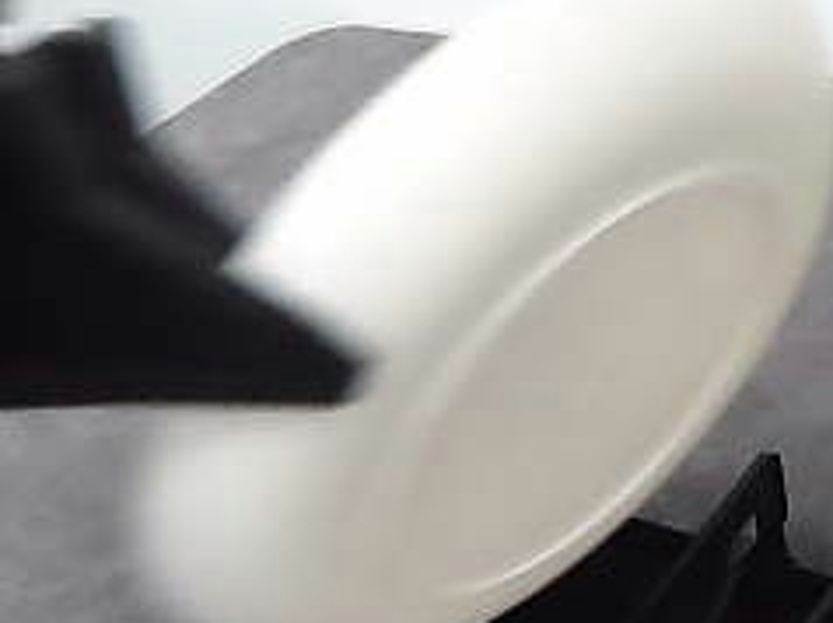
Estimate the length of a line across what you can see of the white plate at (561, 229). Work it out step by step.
Real size ≈ 20.2 cm
Edges: (184, 622), (800, 5)
Apparent size = √((800 - 184)² + (622 - 5)²) = 872 px
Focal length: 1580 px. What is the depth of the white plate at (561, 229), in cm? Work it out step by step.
Distance from the camera = focal length · real size / apparent size = 1580 · 20.2 / 872 = 36.6 cm
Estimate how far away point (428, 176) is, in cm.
31.3
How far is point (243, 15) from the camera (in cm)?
124.3
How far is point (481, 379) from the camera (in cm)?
34.8
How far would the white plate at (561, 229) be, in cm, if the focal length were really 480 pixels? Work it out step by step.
Distance from the camera = focal length · real size / apparent size = 480 · 20.2 / 872 = 11.1 cm
